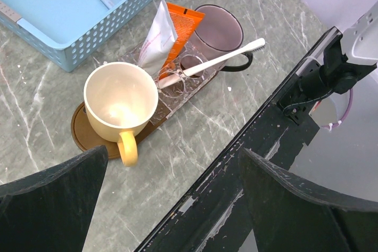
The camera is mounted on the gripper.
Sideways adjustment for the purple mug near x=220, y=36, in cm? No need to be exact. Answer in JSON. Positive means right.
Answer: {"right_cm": 7}
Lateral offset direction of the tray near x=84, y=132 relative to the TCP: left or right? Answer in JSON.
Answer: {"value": "left"}
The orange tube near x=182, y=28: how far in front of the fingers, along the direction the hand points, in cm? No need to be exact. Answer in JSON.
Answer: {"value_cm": 18}
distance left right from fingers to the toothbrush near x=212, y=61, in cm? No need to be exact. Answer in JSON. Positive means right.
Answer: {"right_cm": 5}
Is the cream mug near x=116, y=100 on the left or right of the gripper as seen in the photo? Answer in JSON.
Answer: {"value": "left"}
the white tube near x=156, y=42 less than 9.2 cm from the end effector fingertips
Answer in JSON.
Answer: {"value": false}
